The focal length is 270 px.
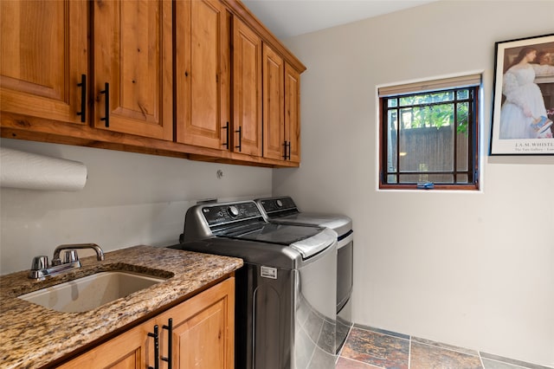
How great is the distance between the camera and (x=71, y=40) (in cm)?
88

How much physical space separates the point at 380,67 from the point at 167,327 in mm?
2337

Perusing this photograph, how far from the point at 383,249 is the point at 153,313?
1910 millimetres

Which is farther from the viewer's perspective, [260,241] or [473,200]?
[473,200]

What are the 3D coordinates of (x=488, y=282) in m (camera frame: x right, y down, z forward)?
(1.52, 0.71, 1.98)

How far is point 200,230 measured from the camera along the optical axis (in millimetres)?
1480

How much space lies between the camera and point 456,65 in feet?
6.69

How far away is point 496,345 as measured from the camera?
197cm

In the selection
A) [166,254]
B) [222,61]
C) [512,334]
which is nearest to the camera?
[166,254]

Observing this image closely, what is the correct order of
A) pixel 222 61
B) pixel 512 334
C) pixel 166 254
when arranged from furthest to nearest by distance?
pixel 512 334
pixel 222 61
pixel 166 254

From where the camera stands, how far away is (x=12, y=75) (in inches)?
29.7

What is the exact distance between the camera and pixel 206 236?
1.46 meters

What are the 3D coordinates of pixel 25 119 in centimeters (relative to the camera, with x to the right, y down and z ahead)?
(-74, -19, 81)

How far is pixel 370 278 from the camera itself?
232 centimetres

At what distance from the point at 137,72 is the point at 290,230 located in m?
1.11

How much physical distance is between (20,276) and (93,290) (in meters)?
0.24

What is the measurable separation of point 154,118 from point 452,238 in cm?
216

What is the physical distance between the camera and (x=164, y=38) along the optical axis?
120 cm

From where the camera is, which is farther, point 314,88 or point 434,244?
point 314,88

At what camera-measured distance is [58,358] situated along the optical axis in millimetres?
599

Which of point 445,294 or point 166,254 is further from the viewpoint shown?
point 445,294

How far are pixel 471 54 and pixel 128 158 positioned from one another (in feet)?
7.87

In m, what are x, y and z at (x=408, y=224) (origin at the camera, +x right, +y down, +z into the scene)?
(1.05, 0.32, 2.20)
